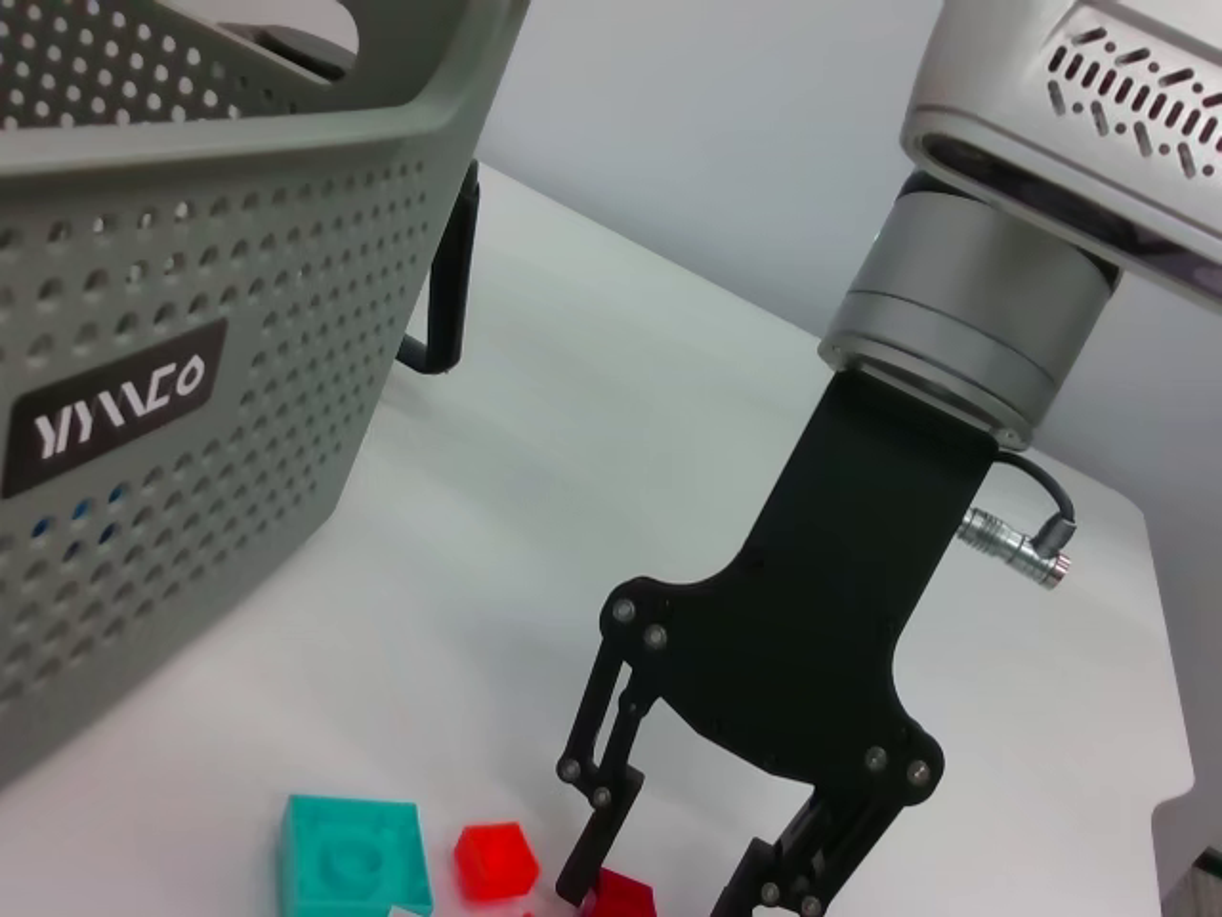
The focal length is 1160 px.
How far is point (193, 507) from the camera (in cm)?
26.6
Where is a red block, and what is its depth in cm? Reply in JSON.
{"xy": [499, 868], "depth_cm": 27.9}
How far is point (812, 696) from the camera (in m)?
0.256
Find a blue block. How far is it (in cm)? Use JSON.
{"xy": [350, 851], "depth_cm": 26.5}
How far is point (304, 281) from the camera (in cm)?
26.4
